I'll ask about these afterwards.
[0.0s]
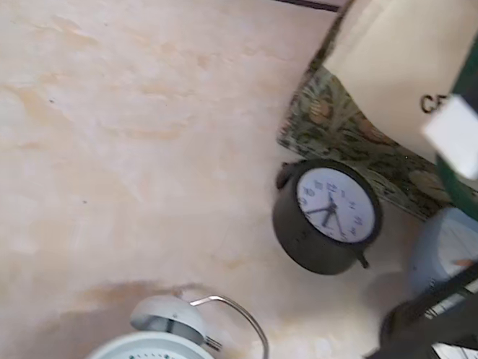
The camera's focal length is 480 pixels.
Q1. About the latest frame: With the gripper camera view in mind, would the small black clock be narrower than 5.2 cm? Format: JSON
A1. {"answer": false}

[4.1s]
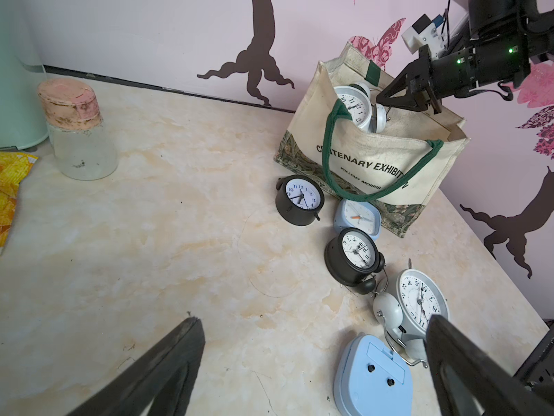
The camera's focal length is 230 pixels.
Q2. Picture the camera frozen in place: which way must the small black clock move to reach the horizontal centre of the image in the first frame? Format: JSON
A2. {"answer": "left"}

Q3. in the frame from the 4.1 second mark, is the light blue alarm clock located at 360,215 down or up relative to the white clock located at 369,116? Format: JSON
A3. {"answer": "down"}

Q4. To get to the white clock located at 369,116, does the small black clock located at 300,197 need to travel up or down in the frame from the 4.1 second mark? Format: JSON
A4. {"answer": "up"}

